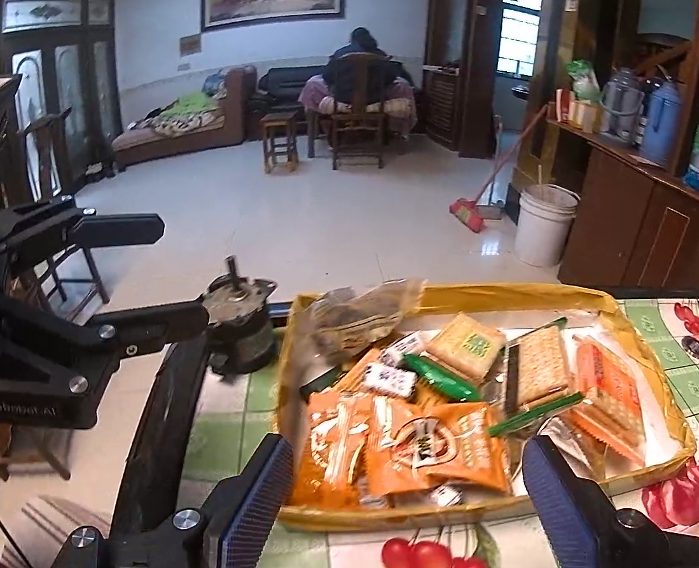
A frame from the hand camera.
Judging from the image, how far is the surface at <346, 527> from the surface at <409, 468>, in cm? Number only.
5.1
quick check: the surface at <264, 74> or the surface at <409, 468> closer to cam?
surface at <409, 468>
What distance is there between the surface at <387, 133> and the surface at <264, 74>, in cm? Number only.
216.3
If I'm looking through this camera, how far away is the surface at <588, 313>, in cm? Number only.
32.5
Tell me the distance between the camera and the surface at <387, 133>. Measure in cm. Number only.
342.3
How much further from the lens than the surface at <346, 527> is the surface at <93, 163>, in cm? Number only.
380.3
